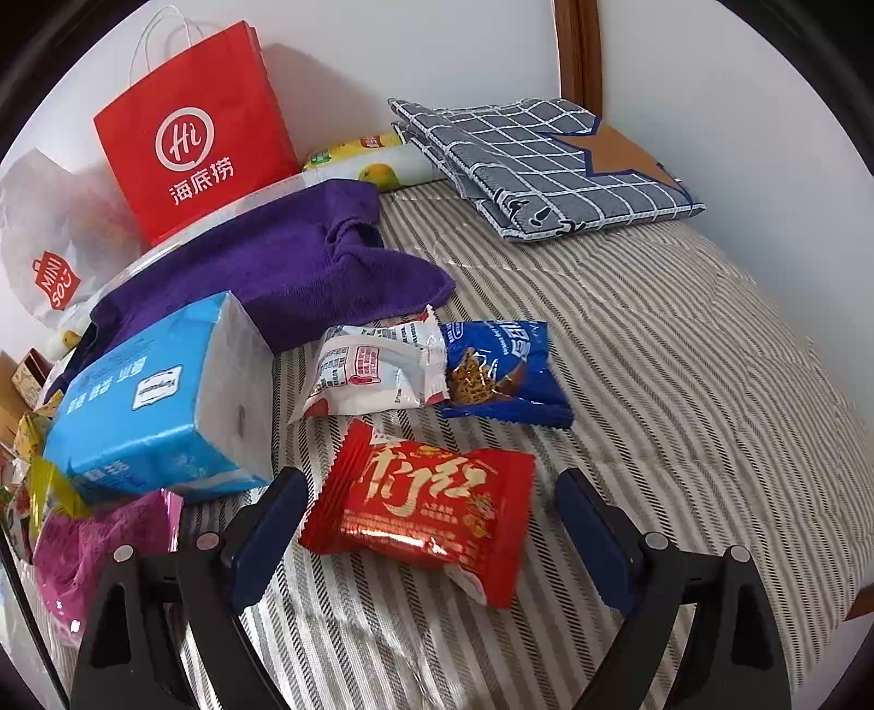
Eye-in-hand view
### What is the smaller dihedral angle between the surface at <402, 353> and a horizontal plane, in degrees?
Approximately 36 deg.

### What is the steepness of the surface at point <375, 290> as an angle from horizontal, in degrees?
Approximately 70 deg.

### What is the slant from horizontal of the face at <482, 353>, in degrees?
Approximately 6 deg.

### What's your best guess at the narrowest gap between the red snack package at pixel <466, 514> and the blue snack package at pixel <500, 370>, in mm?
Approximately 16 millimetres.

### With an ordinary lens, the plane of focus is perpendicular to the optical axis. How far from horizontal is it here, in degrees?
Approximately 44 deg.

